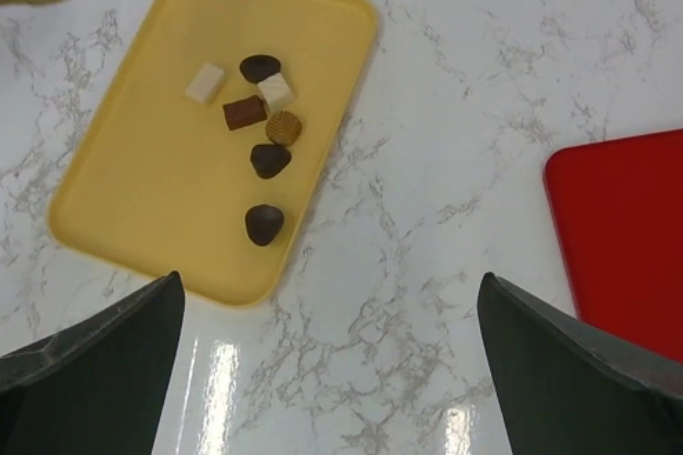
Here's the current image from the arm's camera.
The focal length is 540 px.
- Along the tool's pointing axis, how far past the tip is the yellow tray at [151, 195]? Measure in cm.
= 24.0
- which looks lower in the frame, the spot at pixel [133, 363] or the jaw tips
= The spot at pixel [133, 363].
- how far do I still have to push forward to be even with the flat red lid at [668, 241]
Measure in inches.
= 6.5
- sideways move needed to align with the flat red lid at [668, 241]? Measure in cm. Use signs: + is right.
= +25.6
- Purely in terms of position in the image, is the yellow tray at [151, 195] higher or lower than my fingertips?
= Higher.
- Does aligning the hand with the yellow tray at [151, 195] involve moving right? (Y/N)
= N.
